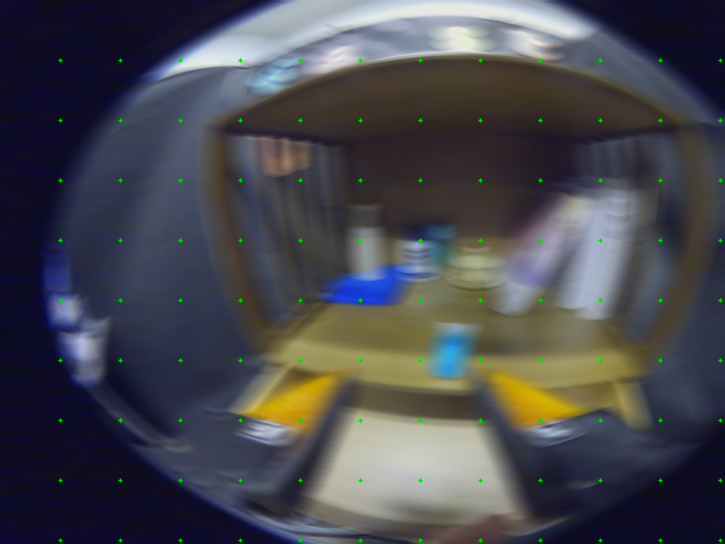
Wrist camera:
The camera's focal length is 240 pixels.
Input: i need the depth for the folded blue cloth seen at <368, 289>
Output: 46.2 centimeters
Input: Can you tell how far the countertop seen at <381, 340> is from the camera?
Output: 34.0 centimeters
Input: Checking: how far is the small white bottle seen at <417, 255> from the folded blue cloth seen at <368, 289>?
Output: 12.9 centimeters
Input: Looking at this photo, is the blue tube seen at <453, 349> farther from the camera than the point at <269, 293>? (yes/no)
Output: no
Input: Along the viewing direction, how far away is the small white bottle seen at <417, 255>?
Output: 49.0 centimeters
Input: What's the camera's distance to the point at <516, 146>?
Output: 34.9 centimeters
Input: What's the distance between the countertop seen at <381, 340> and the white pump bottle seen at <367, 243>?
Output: 25.4 centimeters
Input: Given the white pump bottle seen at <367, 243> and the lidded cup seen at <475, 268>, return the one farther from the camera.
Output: the white pump bottle
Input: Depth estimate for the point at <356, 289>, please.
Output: 46.6 centimeters
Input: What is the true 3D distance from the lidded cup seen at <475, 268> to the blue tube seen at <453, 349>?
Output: 22.6 centimeters
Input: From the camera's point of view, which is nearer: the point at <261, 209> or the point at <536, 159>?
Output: the point at <536, 159>
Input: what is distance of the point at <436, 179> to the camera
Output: 44.9 centimeters
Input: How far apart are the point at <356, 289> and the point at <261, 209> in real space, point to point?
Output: 77.6 centimeters
